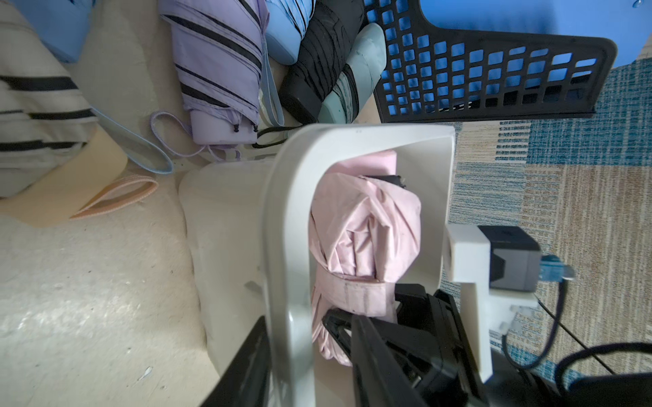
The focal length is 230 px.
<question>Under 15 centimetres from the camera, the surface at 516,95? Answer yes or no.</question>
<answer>No.</answer>
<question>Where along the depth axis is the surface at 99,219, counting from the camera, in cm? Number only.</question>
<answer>14.1</answer>
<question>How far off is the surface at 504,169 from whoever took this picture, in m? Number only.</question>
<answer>0.573</answer>
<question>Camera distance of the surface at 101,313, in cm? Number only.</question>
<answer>14.7</answer>
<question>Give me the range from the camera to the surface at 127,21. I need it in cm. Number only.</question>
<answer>14.1</answer>
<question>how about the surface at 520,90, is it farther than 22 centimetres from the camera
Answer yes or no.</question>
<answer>Yes.</answer>
